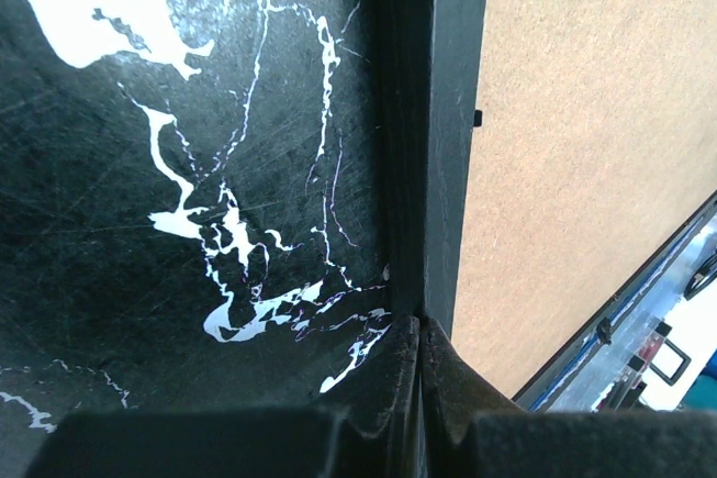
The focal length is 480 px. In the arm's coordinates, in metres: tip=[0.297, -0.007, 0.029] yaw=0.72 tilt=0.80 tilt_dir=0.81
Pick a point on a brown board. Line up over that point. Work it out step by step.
Brown board: pixel (627, 82)
Spot straight below the gripper: (396, 307)
Gap right in the picture ~ 0.125 m
Gap up in the picture ~ 0.035 m
Picture right, in the arm's axes = (cos(yaw), sin(yaw)) = (cos(0.72), sin(0.72)) = (0.752, 0.659)
Picture up, in the arm's axes = (-sin(yaw), cos(yaw)) = (-0.659, 0.752)
Move = gap right * picture right + gap up * picture up = 0.125 * (0.752, 0.659) + 0.035 * (-0.659, 0.752) = (0.071, 0.109) m
New position = tip + move = (0.297, -0.007) + (0.071, 0.109) = (0.368, 0.102) m
Distance to move = sqrt(0.071**2 + 0.109**2) = 0.130 m
Lined up before moving (within 0.02 m)? 0.130 >= 0.02, so no
